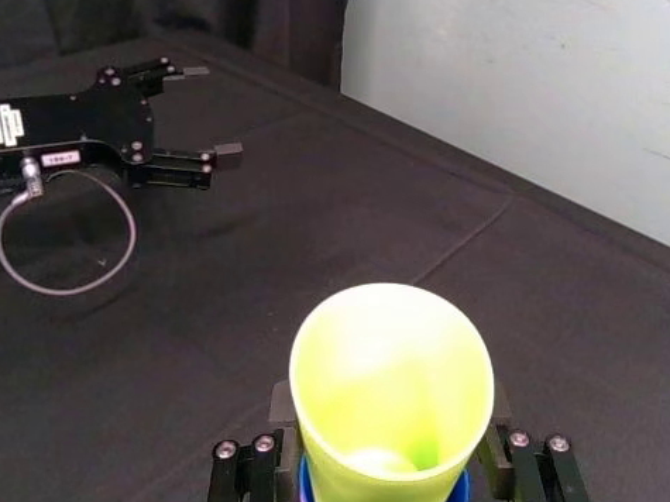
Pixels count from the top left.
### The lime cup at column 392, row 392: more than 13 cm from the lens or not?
yes

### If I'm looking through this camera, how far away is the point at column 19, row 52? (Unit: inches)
Looks like 27.8 in.

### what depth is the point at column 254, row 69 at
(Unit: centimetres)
Estimated at 72.6 cm.

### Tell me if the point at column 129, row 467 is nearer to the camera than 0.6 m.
yes

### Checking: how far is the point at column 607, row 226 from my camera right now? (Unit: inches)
Roughly 19.2 in from the viewpoint.

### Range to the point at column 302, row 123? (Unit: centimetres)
61.6 cm from the camera.

